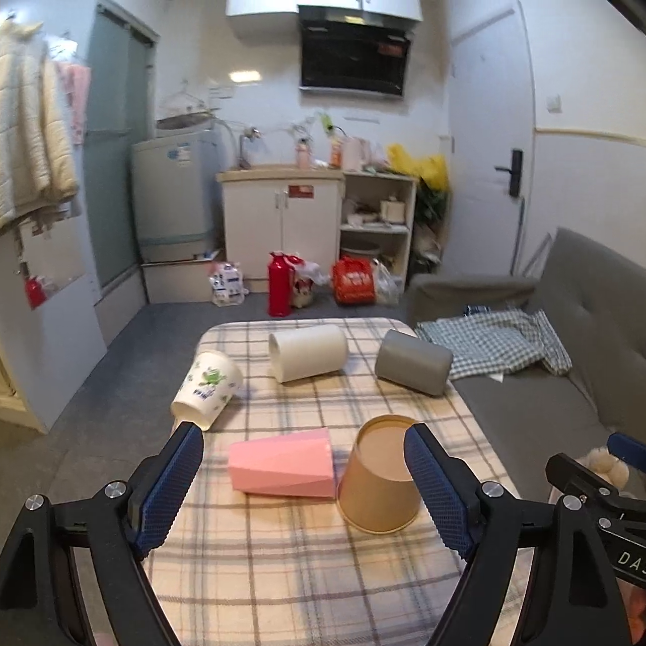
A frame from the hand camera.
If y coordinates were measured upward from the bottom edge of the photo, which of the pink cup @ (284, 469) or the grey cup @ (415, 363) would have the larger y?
The grey cup.
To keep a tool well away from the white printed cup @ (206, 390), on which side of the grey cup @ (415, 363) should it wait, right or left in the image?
Right.
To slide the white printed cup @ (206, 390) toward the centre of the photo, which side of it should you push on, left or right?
Left.
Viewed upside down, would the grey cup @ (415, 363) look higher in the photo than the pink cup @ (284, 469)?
No.
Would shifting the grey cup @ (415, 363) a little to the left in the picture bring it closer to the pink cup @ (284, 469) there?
Yes.
